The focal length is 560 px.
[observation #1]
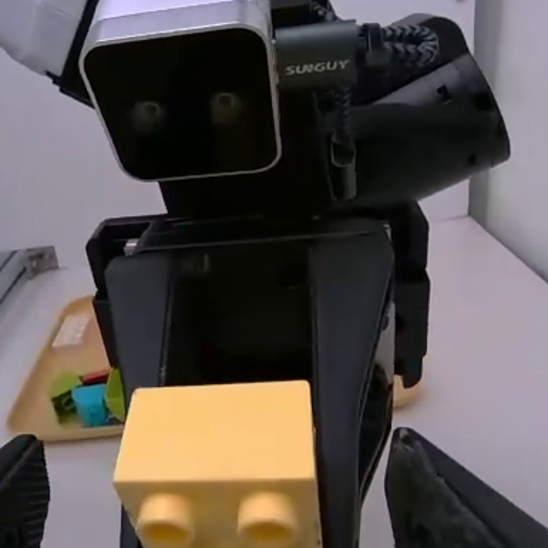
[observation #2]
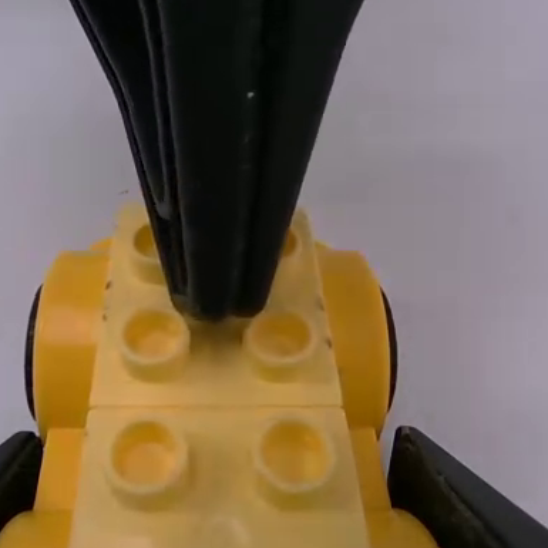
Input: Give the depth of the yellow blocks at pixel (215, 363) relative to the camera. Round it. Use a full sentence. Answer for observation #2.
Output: Seen from the camera, the yellow blocks at pixel (215, 363) lies at a depth of 7 cm.
